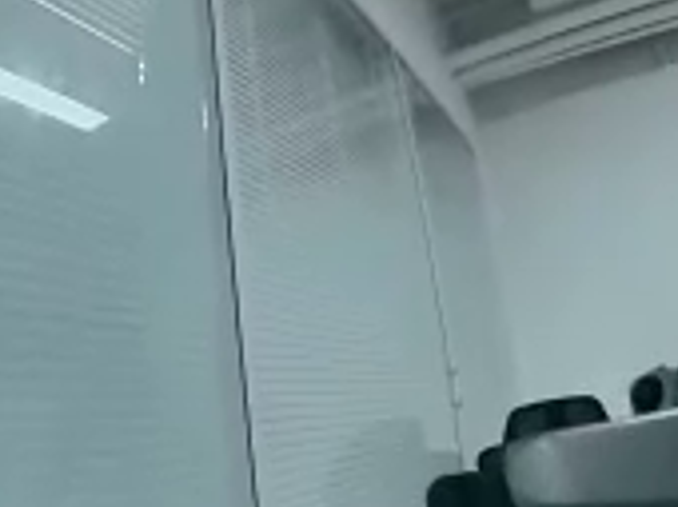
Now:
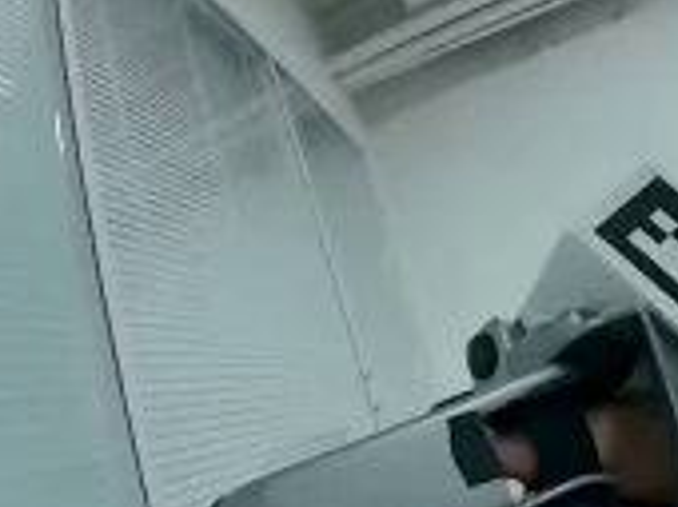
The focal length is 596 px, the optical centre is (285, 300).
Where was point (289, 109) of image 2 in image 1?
[405, 99]
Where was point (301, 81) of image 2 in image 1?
[419, 74]
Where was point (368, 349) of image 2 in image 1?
[457, 343]
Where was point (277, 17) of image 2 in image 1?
[402, 10]
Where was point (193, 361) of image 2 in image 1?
[297, 335]
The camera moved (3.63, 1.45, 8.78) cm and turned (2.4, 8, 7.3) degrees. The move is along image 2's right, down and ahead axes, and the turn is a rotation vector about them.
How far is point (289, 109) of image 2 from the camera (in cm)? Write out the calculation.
In image 1: (405, 99)
Lens distortion: small
With the camera's turn undone = (405, 99) rotated by (-2.4, -8, -7.3) degrees = (295, 121)
Parallax in y = 121 - 109 = 12 px
Pixels from centre = 121 - 300 = -179 px
Depth = (focal length * move down - pixels from centre * move ahead) / parallax = (596 * 1.45 - (-179) * 8.78) / 12 = (864.2 - (-1571.62)) / 12 = 2435.82 / 12 = 203.0 cm
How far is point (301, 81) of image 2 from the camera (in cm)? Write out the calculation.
In image 1: (419, 74)
Lens distortion: too large to triangulate
Estimated depth: about 232.0 cm
